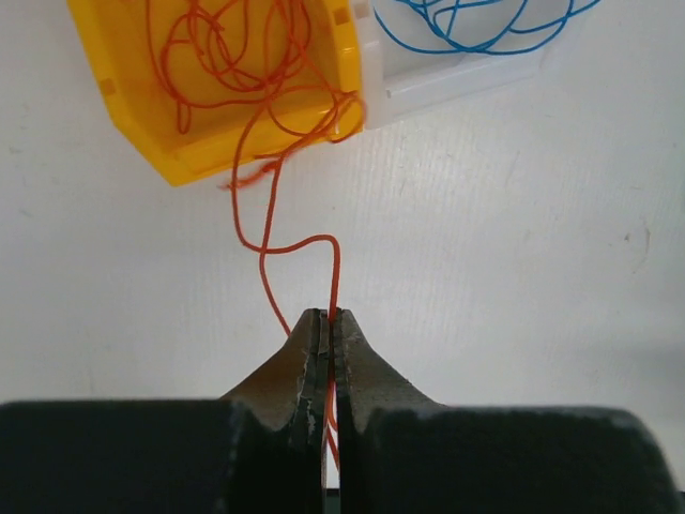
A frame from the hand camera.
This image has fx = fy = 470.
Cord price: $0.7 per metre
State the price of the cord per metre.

$0.7 per metre

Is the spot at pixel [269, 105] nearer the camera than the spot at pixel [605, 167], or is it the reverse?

spot at pixel [269, 105]

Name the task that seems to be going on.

Picking up or sorting cords

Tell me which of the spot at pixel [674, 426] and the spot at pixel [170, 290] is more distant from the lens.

spot at pixel [674, 426]

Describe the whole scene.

A dark gripper holds a reddish-orange cord between its jaws above a pale, slightly marked surface. The cord trails from a yellow bin holding more of the same tangled cord. Beside it is a clear or whitish bin with blue cord in it.

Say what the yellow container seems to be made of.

It seems to be made of rigid plastic.

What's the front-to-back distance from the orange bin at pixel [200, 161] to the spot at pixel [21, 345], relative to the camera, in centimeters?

6.5

